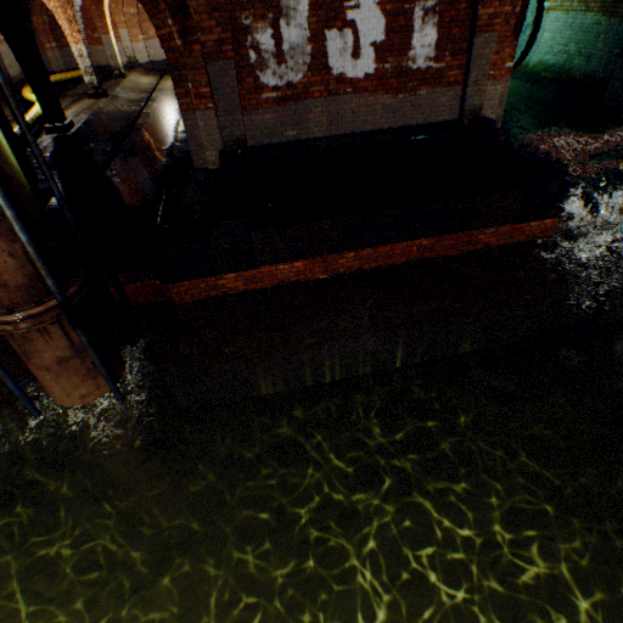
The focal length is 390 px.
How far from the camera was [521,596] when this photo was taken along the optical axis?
22.7 feet

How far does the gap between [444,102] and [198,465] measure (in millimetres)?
9325

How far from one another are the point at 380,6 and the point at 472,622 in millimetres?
10718

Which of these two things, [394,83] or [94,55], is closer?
[394,83]

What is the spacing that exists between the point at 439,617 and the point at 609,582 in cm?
297

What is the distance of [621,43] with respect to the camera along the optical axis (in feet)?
30.6

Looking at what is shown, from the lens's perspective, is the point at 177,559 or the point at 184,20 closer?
the point at 184,20

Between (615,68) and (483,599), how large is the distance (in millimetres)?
11697

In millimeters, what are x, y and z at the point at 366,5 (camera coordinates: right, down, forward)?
(982, -5422, 6645)

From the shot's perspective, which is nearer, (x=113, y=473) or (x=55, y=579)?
(x=113, y=473)

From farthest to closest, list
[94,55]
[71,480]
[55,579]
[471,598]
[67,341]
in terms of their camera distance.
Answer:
[94,55] → [71,480] → [55,579] → [471,598] → [67,341]

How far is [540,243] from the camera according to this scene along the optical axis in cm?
775

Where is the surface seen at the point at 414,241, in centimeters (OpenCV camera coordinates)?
(195, -134, 731)

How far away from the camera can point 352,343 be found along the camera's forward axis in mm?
8723

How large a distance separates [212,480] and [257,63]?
8.30 m

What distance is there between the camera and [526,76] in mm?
12388

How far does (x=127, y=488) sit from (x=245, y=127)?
702 centimetres

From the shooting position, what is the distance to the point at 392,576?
287 inches

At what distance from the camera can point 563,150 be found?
8.86m

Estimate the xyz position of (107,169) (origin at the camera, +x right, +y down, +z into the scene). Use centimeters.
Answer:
(-524, -366, 989)

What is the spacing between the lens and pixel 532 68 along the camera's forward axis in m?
12.2

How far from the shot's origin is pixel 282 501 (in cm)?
814

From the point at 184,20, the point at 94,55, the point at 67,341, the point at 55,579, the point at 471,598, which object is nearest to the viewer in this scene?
the point at 67,341
